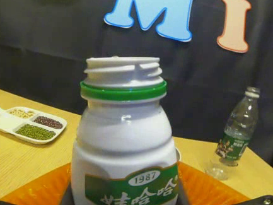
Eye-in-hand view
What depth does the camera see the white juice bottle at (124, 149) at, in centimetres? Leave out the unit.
8.2

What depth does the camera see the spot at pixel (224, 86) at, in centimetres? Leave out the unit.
79.7

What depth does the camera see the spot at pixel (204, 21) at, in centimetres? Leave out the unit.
73.9

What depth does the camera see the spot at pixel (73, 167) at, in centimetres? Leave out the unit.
9.5

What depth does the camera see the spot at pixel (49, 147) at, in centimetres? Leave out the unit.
34.8

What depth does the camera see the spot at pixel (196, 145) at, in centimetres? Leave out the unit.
57.9

